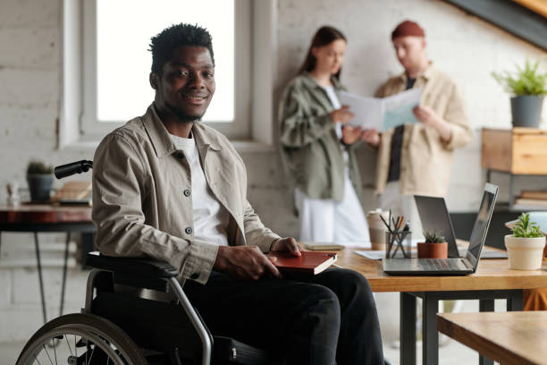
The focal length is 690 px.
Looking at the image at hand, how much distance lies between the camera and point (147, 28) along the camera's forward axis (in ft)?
14.4

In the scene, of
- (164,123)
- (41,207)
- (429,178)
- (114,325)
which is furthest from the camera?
(429,178)

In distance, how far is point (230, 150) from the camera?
2201 millimetres

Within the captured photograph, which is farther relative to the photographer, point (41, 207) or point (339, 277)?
point (41, 207)

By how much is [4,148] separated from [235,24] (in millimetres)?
1602

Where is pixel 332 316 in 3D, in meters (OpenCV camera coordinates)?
(0.14, 0.32, 1.64)

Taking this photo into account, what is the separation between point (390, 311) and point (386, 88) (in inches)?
53.7

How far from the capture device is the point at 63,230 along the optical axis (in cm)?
311

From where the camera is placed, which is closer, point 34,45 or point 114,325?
point 114,325

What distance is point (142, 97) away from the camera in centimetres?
440

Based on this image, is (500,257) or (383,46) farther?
(383,46)

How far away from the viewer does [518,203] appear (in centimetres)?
403

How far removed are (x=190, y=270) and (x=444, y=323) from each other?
77 centimetres

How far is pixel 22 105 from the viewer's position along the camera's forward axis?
13.3 ft

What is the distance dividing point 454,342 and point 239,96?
1.99 metres

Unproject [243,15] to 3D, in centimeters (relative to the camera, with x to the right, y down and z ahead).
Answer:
(-19, -107, 443)

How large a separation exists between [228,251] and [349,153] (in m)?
2.35

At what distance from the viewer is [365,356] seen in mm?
1725

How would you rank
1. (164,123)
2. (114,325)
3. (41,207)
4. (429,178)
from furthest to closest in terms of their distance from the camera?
(429,178) > (41,207) > (164,123) > (114,325)

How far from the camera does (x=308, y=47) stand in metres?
4.21

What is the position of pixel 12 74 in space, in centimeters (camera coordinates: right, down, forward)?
(-152, -63, 402)

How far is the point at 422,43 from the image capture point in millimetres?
4016

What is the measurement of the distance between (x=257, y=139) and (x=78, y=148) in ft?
3.61
